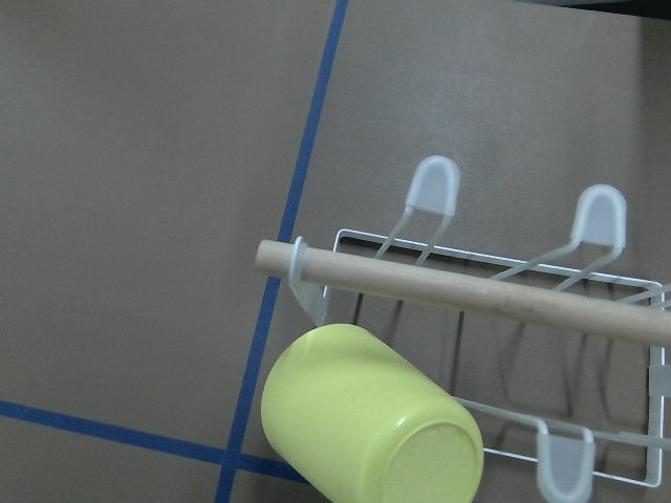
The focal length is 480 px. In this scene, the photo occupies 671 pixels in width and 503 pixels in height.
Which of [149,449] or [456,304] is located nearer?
[456,304]

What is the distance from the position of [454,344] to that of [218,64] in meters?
0.297

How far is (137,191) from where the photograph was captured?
0.381 m

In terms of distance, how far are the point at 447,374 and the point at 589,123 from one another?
0.747ft

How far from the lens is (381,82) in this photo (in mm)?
399

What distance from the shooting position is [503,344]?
0.336 metres

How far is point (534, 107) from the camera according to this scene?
38.6cm

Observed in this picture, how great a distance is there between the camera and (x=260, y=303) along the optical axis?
353 millimetres

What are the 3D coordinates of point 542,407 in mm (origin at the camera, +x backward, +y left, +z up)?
(-324, -137, -105)

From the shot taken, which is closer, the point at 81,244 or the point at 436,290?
the point at 436,290

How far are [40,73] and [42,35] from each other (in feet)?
0.133

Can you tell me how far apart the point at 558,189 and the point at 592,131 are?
0.058 metres

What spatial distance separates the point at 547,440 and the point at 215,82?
1.178ft

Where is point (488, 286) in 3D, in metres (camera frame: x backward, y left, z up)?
(-0.174, -0.054, -0.013)

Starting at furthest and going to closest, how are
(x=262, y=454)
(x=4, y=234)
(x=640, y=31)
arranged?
(x=640, y=31), (x=4, y=234), (x=262, y=454)

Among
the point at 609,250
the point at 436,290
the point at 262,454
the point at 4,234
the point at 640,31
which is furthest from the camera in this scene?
the point at 640,31

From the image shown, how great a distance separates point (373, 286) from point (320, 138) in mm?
234

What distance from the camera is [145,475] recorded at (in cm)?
32.4

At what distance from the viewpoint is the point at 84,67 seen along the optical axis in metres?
0.415

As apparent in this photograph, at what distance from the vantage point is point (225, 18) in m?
0.423

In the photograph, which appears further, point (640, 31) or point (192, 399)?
point (640, 31)

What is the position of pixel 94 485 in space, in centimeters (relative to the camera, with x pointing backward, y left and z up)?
(-32.4, 16.2, -15.8)

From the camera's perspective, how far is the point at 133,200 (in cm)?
37.9
